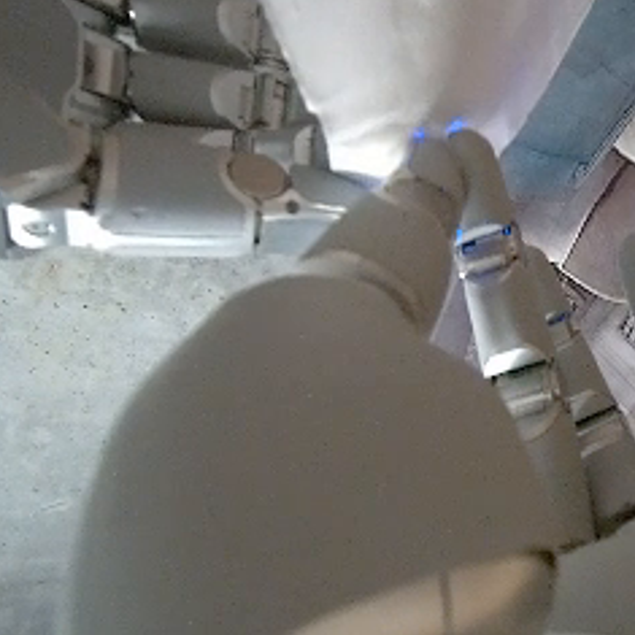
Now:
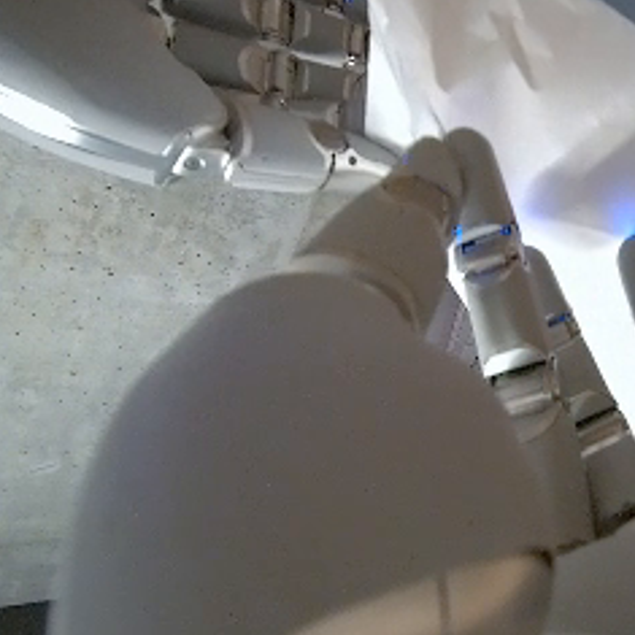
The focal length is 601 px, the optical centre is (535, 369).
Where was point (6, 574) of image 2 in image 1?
[17, 613]
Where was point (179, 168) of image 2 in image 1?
moved
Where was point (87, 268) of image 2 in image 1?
[100, 306]
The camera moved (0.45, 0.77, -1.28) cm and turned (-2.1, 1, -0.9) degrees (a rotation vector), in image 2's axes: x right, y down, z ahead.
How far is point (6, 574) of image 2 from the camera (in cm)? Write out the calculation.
In image 1: (17, 613)
Lens distortion: small, but non-square pixels can throw off triangulation
Depth: about 110.7 cm
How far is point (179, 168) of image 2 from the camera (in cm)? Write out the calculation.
In image 1: it moved, so can't triangulate
Depth: about 16.2 cm
